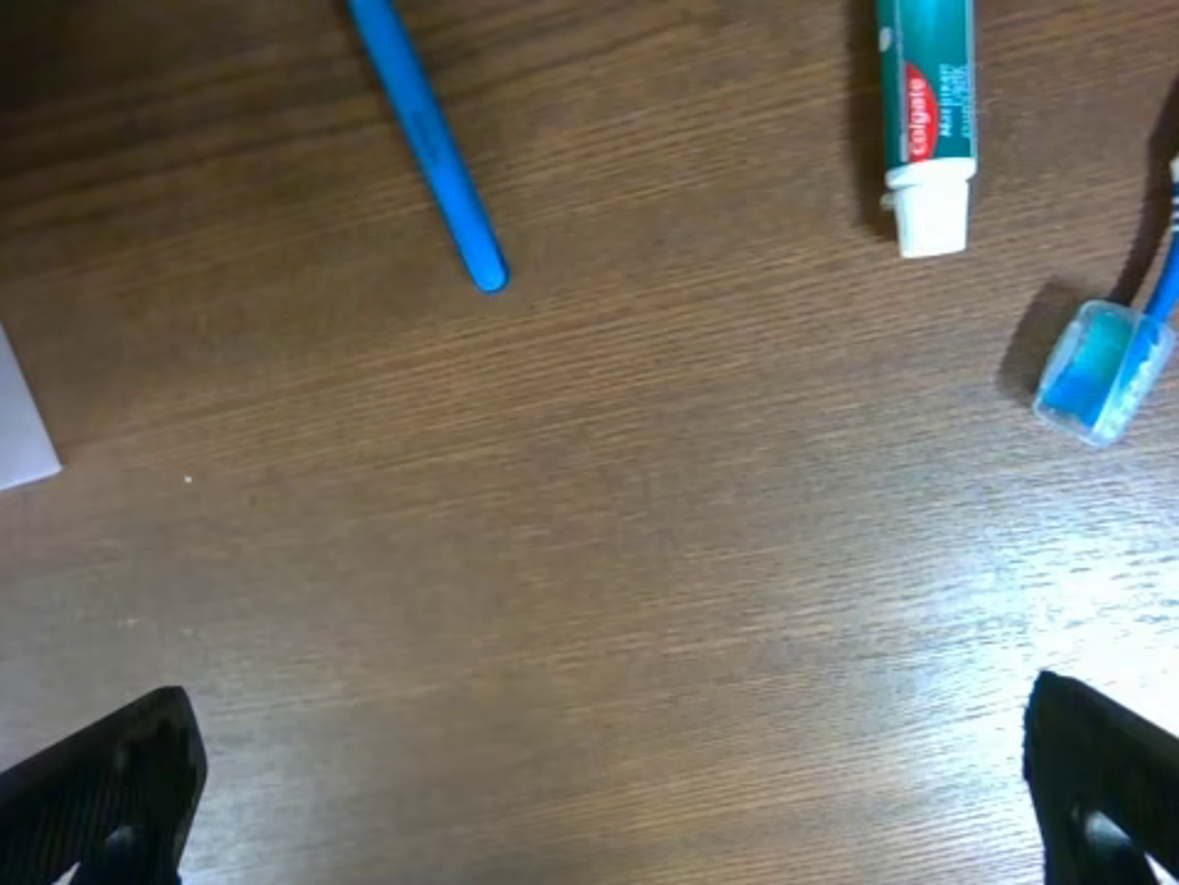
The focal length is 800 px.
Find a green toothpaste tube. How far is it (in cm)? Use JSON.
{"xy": [946, 168], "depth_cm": 20.5}
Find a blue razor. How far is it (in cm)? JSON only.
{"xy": [389, 47], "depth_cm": 21.8}
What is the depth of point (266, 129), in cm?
24.2
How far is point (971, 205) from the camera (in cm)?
22.7
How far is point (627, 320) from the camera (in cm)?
24.2
